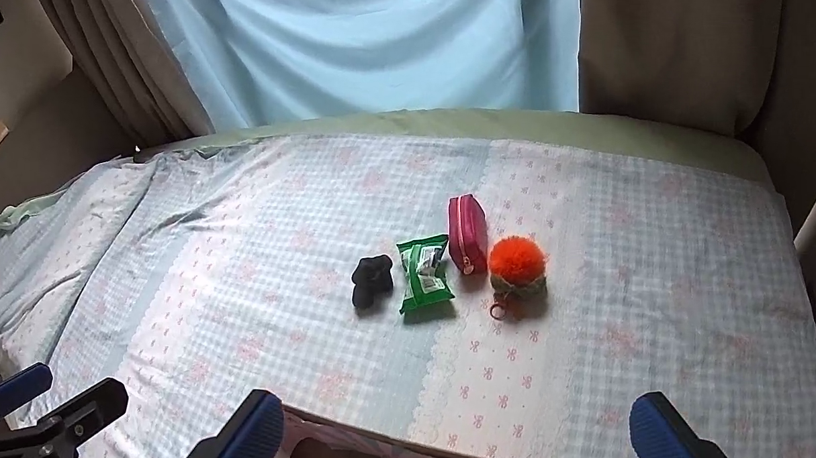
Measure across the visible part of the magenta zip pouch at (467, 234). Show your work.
Physical size: about 11.4 cm
Edge pixels: (467, 194), (467, 274)
Apparent size = 274 - 194 = 80 px
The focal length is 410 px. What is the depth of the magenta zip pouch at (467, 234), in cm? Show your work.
Distance = focal length * physical size / apparent size = 410 * 11.4 / 80 = 58.4 cm
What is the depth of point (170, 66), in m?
0.90
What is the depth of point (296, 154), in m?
0.83
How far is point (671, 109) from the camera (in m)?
0.68
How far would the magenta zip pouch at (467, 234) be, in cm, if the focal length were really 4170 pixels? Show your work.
Distance = focal length * physical size / apparent size = 4170 * 11.4 / 80 = 594.2 cm
